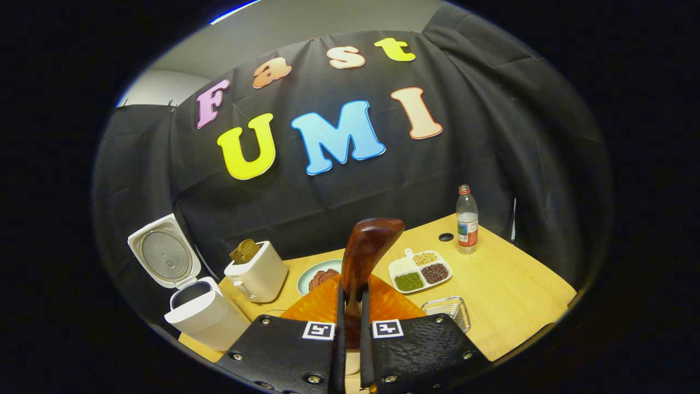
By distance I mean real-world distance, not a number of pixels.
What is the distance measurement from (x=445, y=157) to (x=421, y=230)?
1.263 feet

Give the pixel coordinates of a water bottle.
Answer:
[466, 219]

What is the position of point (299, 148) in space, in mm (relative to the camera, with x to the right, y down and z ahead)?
(-222, -248, 703)

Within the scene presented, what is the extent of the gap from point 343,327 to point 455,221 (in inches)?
26.50

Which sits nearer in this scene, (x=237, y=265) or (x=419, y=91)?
(x=237, y=265)

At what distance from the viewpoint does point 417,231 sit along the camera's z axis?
0.640m

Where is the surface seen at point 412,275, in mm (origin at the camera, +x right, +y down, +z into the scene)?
(159, 229, 408)

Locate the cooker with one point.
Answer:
[205, 314]

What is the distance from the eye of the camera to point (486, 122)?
54.7 cm

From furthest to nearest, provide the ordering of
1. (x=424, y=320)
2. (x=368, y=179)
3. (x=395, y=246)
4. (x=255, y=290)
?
(x=368, y=179) > (x=395, y=246) > (x=255, y=290) > (x=424, y=320)

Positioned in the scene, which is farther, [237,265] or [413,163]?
[413,163]

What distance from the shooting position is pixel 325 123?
0.684 meters

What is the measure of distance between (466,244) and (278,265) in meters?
0.610

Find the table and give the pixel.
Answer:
(519,295)

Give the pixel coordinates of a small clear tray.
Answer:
[448,309]

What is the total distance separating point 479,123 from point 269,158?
38.31 inches

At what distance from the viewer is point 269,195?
0.737m

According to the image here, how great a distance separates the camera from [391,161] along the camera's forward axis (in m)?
0.709

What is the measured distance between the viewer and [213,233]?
769mm

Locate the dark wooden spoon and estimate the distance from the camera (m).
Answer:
(372, 246), 0.089 m

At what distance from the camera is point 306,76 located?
0.644 metres

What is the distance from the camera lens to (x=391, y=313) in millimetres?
77
